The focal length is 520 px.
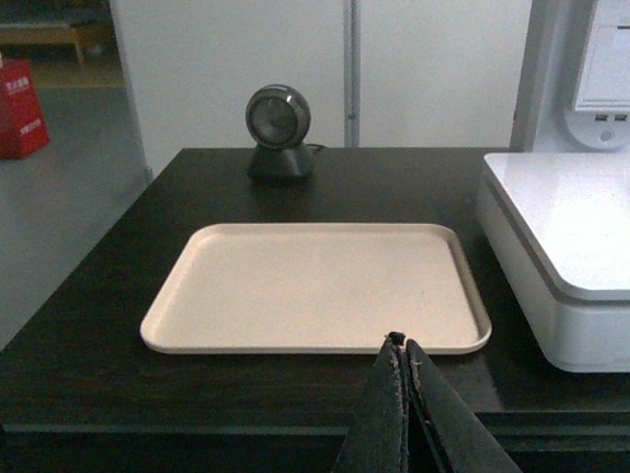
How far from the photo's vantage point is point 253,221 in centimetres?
64.8

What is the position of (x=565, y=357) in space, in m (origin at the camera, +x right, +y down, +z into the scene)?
(0.187, 0.091, 0.361)

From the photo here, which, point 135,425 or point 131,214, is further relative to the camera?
point 131,214

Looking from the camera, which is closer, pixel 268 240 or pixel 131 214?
pixel 268 240

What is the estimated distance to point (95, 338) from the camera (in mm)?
458

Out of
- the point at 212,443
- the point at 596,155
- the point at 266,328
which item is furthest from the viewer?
the point at 596,155

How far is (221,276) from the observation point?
53.5 cm

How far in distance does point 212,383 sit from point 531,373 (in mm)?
251

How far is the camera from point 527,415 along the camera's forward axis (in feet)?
1.157

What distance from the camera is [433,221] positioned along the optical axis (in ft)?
2.046

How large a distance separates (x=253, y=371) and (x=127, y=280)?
8.02 inches

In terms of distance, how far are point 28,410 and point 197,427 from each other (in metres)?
0.129

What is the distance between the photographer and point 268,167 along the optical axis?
751 mm

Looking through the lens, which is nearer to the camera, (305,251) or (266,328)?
(266,328)

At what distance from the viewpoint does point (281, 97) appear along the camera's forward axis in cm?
72.0

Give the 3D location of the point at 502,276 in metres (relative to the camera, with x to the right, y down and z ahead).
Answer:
(0.192, 0.041, 0.507)

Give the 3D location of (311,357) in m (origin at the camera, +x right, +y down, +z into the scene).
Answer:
(-0.002, 0.101, 0.420)

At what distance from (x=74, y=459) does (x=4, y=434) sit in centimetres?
5.8

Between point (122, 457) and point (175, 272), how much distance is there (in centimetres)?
18.7

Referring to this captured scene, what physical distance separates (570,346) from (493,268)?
0.560 ft

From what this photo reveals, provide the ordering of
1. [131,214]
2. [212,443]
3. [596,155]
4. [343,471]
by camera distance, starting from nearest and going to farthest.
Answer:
[343,471] → [212,443] → [596,155] → [131,214]

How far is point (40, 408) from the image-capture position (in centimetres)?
39.0

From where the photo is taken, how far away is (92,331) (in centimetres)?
46.8
